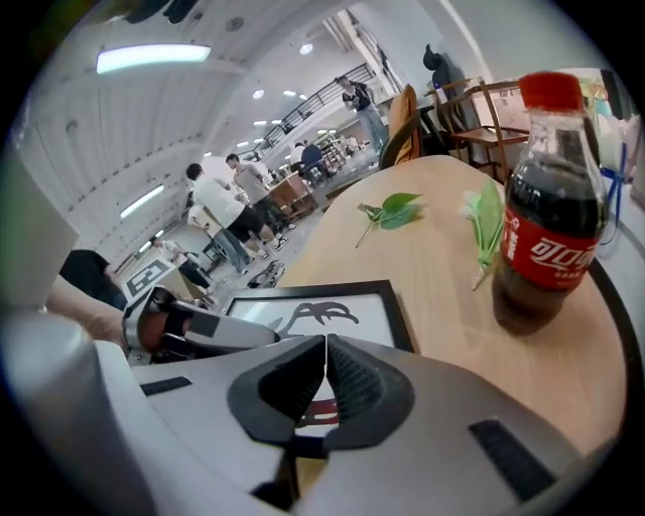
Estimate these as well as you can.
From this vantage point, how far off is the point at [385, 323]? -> The camera sees the point at [385, 323] at a depth of 4.9 inches.
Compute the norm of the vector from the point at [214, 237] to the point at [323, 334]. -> A straight line from the point at [214, 237] to the point at [323, 334] would be 107.5 inches long.
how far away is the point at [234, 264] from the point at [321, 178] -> From the point at [321, 178] to the point at [234, 264] it is 98.4 inches.
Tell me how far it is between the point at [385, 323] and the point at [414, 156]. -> The distance of the point at [385, 323] from the point at [414, 156] is about 37.7 inches.
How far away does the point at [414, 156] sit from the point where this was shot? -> The range from the camera to the point at [414, 156] is 27.1 inches.
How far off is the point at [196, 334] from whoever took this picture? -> The range from the camera to the point at [196, 334] is 3.7 inches.
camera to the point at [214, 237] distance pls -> The range from the camera to the point at [214, 237] is 83.8 inches.
